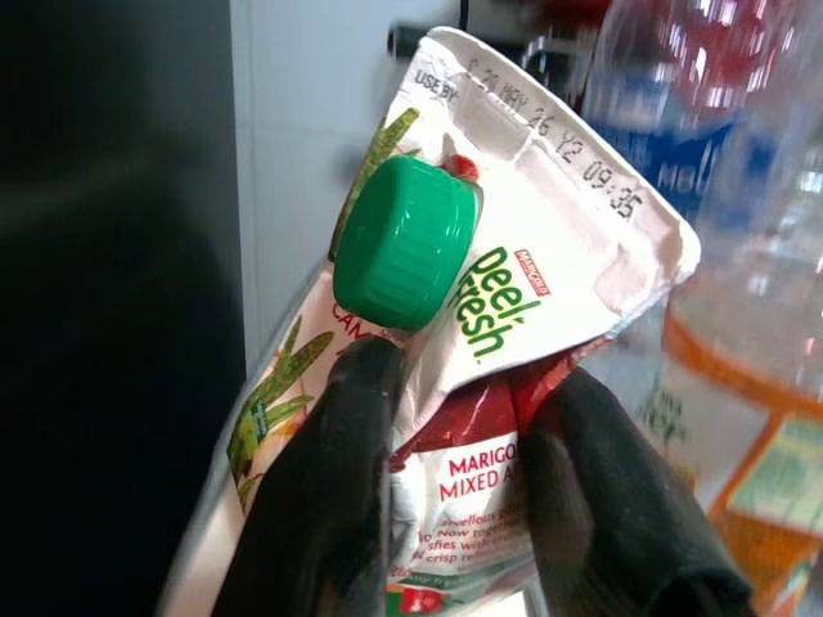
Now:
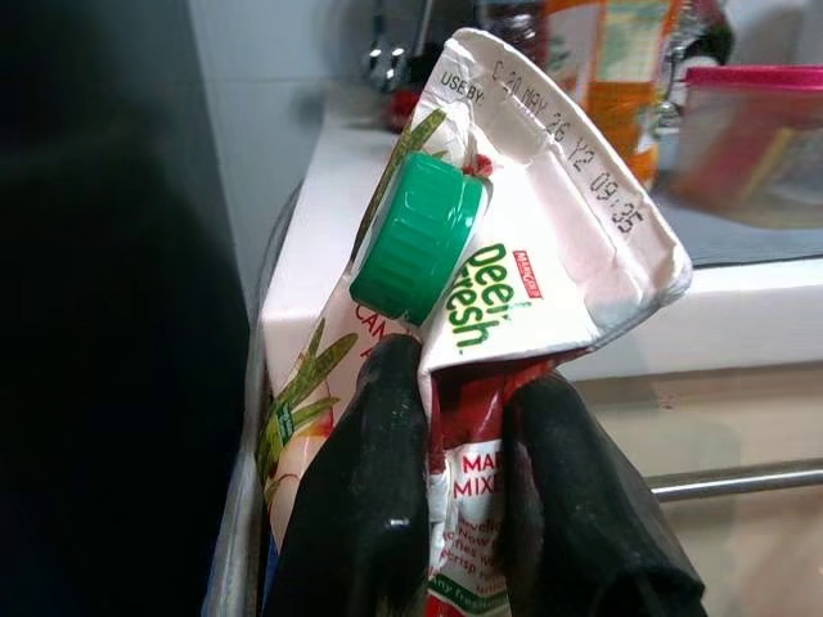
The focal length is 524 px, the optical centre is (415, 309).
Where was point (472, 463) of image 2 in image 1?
moved
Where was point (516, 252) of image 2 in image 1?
moved
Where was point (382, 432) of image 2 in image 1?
on the gripper
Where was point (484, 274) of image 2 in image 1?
moved
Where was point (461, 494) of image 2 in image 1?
moved
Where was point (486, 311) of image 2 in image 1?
moved
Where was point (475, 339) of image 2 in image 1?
moved
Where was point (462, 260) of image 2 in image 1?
moved
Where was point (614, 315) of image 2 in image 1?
moved
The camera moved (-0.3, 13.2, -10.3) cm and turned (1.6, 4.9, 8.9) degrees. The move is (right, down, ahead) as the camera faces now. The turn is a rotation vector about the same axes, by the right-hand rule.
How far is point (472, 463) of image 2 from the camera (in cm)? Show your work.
Match in image 1: it moved, so can't triangulate
Depth by eye ~ 7.1 cm
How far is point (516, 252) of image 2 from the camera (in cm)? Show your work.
Match in image 1: it moved, so can't triangulate
Depth by eye ~ 8.3 cm
